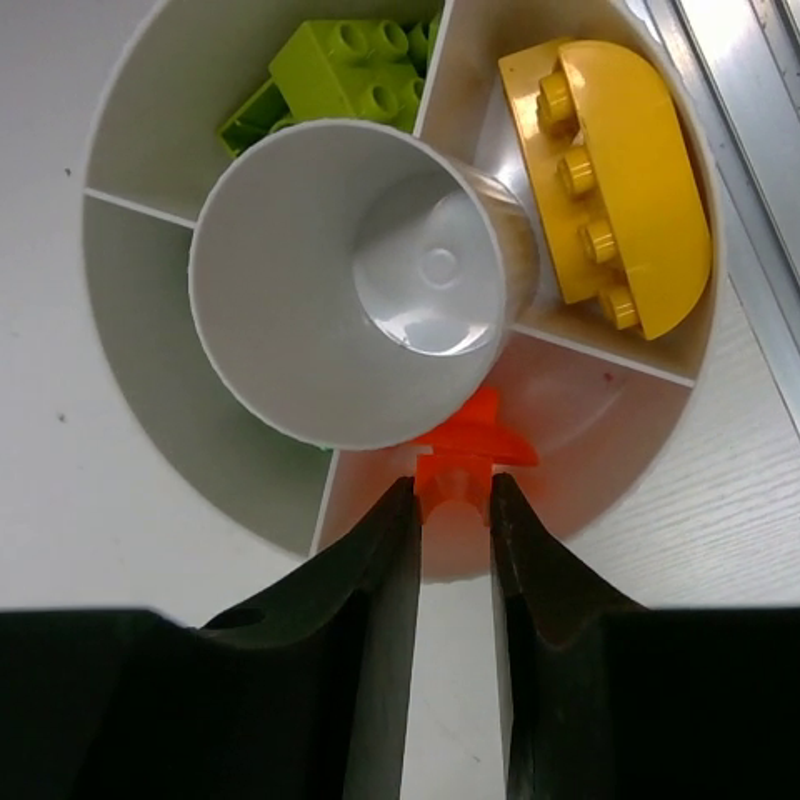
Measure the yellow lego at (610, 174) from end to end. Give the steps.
Real size ≈ 6.3 cm
Edges: (574, 41), (656, 336)
Size in pixels = √((656 - 574)² + (336 - 41)²) = 306 px
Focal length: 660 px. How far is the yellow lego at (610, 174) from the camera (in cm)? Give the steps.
Distance = focal length · real size / size in pixels = 660 · 6.3 / 306 = 13.6 cm
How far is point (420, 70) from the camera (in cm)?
18.1
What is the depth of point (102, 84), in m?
0.239
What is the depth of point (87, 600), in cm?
29.9
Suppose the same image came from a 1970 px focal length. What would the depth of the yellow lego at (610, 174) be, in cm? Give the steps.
Distance = focal length · real size / size in pixels = 1970 · 6.3 / 306 = 40.6 cm
